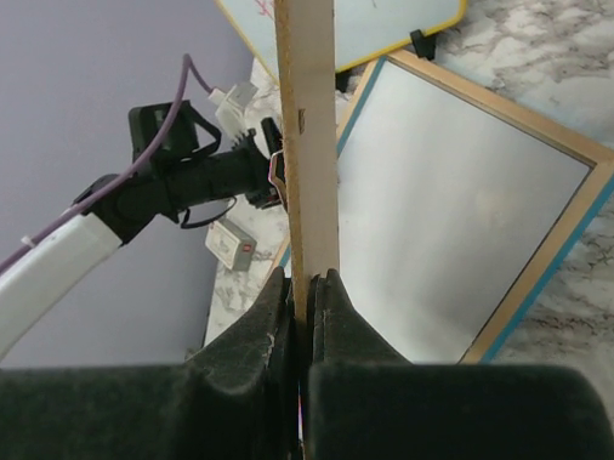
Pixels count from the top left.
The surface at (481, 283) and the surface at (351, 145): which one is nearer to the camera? surface at (481, 283)
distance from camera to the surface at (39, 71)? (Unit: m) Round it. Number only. 0.72
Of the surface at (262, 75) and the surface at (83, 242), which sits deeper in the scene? surface at (262, 75)
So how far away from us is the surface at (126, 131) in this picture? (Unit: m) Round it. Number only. 0.81
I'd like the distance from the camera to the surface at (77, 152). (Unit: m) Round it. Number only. 0.78
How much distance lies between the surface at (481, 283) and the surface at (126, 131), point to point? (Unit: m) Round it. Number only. 0.63
